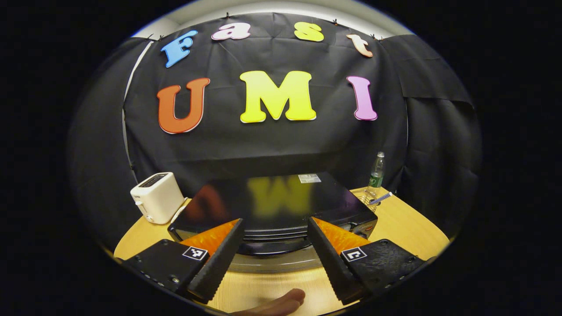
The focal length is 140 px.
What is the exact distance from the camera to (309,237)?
126 millimetres

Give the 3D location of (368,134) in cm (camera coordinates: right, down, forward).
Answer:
(44.8, -15.5, 58.7)

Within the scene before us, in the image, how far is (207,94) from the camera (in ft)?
1.554

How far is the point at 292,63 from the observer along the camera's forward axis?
1.614 ft

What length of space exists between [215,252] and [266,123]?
52.2 cm

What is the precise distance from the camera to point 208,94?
475mm

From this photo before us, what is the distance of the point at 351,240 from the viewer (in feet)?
0.269

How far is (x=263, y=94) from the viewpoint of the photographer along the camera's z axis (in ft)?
1.669

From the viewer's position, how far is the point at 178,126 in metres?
0.485

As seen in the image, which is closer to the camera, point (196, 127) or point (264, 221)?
point (264, 221)

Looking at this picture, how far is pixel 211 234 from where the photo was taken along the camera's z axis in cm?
9.8

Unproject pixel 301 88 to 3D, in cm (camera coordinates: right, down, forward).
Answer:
(9.6, -35.4, 52.0)

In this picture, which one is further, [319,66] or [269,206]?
[319,66]

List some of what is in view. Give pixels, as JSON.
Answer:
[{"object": "wire holder", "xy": [372, 198]}, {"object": "dark handle bar", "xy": [272, 246]}, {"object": "wooden table", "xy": [404, 223]}, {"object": "black electric oven", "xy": [272, 202]}, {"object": "water bottle", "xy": [376, 172]}, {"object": "white toaster", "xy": [156, 203]}]

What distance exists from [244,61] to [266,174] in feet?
1.933

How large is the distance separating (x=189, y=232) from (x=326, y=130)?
597 mm

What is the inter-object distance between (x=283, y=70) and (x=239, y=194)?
59.2 cm

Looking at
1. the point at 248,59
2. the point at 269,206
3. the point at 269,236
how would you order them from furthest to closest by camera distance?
1. the point at 248,59
2. the point at 269,206
3. the point at 269,236
